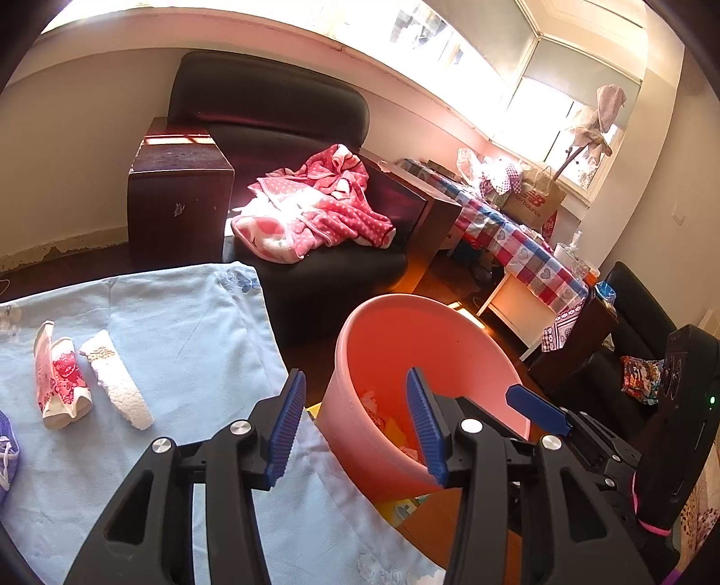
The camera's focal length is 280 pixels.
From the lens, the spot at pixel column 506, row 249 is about 48.2 inches away.
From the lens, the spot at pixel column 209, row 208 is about 15.4 inches away.
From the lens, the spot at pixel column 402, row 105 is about 46.6 inches away.
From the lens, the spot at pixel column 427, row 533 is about 20.5 inches away.
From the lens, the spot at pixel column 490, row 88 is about 55.2 inches away.
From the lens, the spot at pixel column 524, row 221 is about 54.7 inches away.
